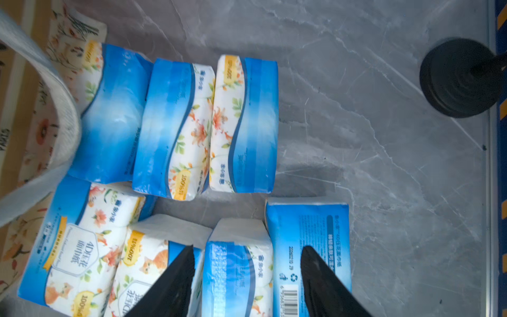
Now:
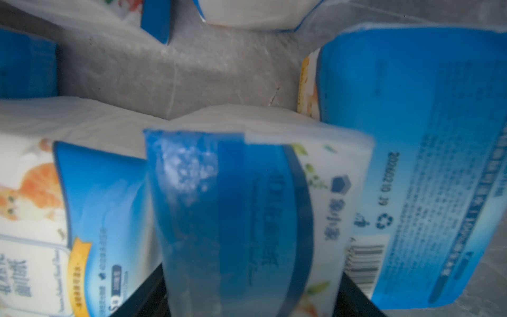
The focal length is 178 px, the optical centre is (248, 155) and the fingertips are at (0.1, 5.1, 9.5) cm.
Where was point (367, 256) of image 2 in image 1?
[290, 296]
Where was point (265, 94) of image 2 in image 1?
[249, 211]
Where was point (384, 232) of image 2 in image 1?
[295, 283]
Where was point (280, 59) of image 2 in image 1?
[256, 195]
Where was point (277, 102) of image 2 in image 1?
[255, 215]
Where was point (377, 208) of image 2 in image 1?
[289, 271]
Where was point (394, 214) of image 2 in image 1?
[297, 274]
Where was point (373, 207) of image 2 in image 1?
[287, 270]
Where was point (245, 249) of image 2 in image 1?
[234, 280]
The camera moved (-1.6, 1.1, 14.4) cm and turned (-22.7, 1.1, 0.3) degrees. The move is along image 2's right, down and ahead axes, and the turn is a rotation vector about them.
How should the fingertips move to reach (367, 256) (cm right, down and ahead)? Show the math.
Same point in image 1: (290, 296)
Lens distortion: small
With the camera's turn undone = (290, 296) rotated by (22.7, -1.1, -0.3) degrees = (279, 205)
Disparity in x = 279 - 367 = -88 px
Pixels from centre = 279 - 248 = 31 px
Depth = (focal length * move right - pixels from centre * move ahead) / disparity = (178 * (-1.6) - 31 * 14.4) / (-88) = (-284.8 - 446.4) / (-88) = -731.2 / (-88) = 8.3 cm
Right of the camera ≈ 5.6 cm
Down from the camera ≈ 4.4 cm
Offset = (right, down, depth) - fingertips = (5.6, 4.4, 8.3) - (0.1, 5.1, 9.5) = (5.5, -0.7, -1.2) cm
Between the fingers? no
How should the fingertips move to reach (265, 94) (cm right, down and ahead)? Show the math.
Same point in image 1: (249, 211)
Lens distortion: small, but non-square pixels can throw off triangulation
Depth ≈ 12.9 cm
Right of the camera ≈ 1.2 cm
Down from the camera ≈ -4.1 cm
Offset = (right, down, depth) - fingertips = (1.2, -4.1, 12.9) - (0.1, 5.1, 9.5) = (1.1, -9.2, 3.4) cm
Between the fingers? no
